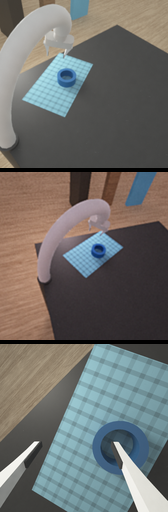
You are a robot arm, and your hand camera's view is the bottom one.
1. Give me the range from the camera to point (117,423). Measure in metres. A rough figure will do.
~0.22 m.
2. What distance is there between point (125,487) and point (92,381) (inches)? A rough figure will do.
~11 in.
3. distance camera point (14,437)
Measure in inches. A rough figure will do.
~13 in.
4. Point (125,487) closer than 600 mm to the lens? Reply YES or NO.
YES.
